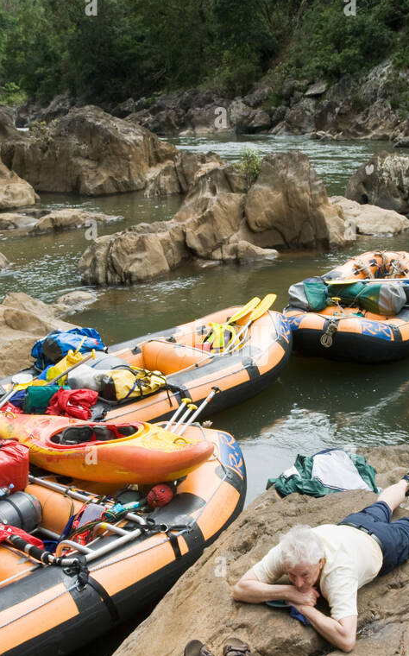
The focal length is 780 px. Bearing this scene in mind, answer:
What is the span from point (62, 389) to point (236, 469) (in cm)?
196

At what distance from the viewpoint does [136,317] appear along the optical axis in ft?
38.8

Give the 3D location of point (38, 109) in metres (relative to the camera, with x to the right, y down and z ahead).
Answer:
(-11.36, -14.90, 54.72)

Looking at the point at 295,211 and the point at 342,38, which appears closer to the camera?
the point at 295,211

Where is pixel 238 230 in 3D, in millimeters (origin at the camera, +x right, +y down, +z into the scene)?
(652, -1832, 14948)

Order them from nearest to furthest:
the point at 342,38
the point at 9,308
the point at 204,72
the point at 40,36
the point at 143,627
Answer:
the point at 143,627 < the point at 9,308 < the point at 342,38 < the point at 204,72 < the point at 40,36

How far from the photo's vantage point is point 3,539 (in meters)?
5.29

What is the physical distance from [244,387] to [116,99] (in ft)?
148

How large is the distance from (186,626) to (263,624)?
0.45m

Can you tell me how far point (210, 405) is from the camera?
8244mm

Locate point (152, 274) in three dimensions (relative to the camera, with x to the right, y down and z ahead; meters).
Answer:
(-0.91, -0.92, 13.75)

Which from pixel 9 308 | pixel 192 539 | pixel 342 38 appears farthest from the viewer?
pixel 342 38

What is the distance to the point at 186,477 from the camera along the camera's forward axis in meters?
6.03

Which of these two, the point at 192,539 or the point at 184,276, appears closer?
the point at 192,539

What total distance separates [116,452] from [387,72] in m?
31.5

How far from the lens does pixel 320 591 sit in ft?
12.4

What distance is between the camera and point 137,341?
9.30 meters

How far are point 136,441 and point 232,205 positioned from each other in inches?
383

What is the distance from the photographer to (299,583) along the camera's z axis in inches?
143

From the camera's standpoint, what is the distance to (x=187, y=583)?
4.40 m

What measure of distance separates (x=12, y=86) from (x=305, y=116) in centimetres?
3575

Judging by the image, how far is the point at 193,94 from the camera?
44.1 meters

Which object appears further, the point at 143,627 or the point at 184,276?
the point at 184,276
